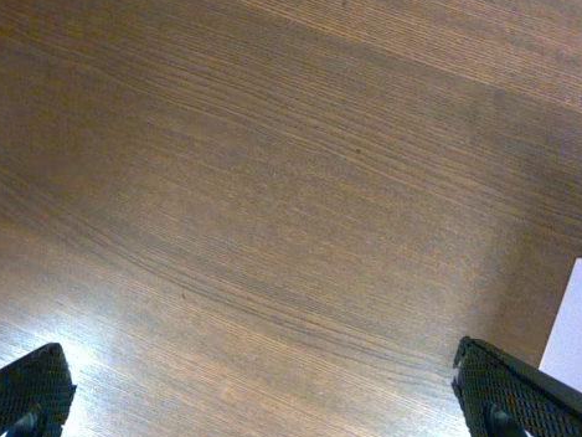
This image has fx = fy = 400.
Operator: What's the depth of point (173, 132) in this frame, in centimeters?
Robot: Around 38.3 cm.
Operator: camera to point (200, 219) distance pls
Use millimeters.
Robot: Around 383 mm.
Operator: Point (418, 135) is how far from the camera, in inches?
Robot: Around 14.3 in.
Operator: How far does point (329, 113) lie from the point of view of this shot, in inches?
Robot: Around 14.6 in.
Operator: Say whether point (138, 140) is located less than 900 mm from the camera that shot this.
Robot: Yes.
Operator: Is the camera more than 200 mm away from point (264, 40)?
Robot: Yes.
